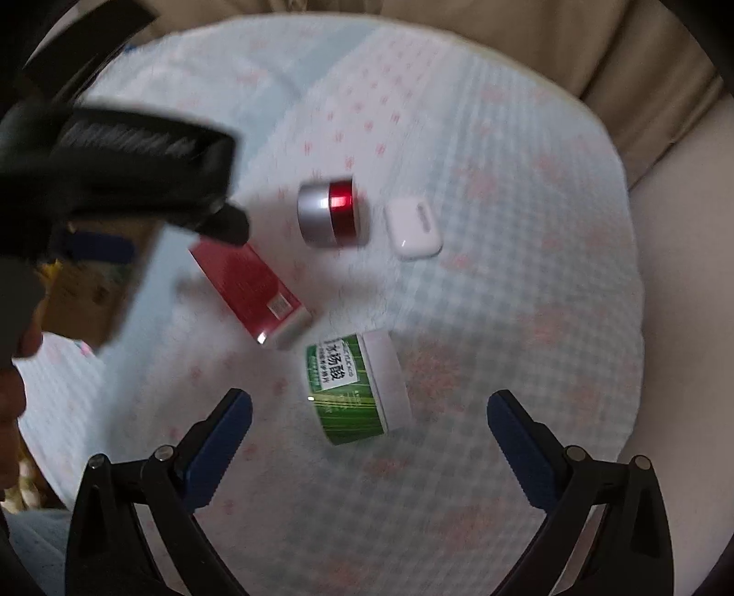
Operator: depth from camera for the spot at pixel (x=324, y=511)
A. 8.6 cm
B. 17.7 cm
Robot: B
Operator: depth from camera for the spot at pixel (x=399, y=412)
A. 5.7 cm
B. 3.5 cm
C. 15.2 cm
D. 9.3 cm
Robot: C
Operator: depth from camera for the spot at pixel (x=507, y=436)
A. 27.2 cm
B. 18.7 cm
C. 12.9 cm
D. 8.9 cm
Robot: D
Operator: depth from camera for the spot at pixel (x=565, y=265)
A. 23.3 cm
B. 39.7 cm
Robot: A
